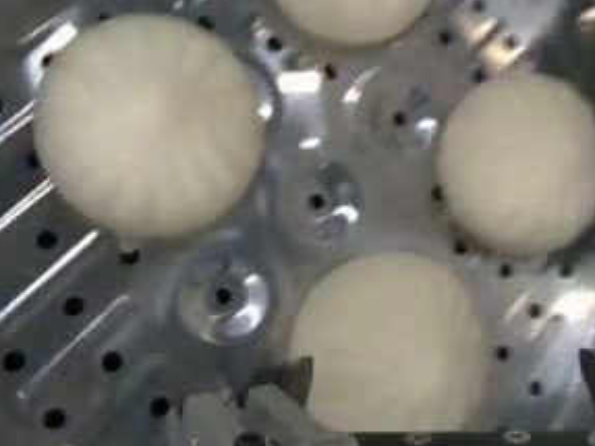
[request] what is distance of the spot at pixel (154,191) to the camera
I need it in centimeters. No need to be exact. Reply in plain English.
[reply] That's 23 cm.
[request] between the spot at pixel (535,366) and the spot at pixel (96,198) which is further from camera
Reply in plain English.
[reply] The spot at pixel (535,366) lies farther out.
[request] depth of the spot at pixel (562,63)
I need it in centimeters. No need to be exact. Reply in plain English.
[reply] The depth is 28 cm.
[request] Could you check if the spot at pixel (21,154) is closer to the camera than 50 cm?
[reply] yes
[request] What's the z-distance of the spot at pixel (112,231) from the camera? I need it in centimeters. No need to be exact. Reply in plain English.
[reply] It's 26 cm away.
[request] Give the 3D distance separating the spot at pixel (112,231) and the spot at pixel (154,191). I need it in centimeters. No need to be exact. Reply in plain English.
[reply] Close to 4 cm.
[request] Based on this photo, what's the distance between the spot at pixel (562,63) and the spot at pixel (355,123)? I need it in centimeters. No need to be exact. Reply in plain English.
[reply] Estimated: 10 cm.
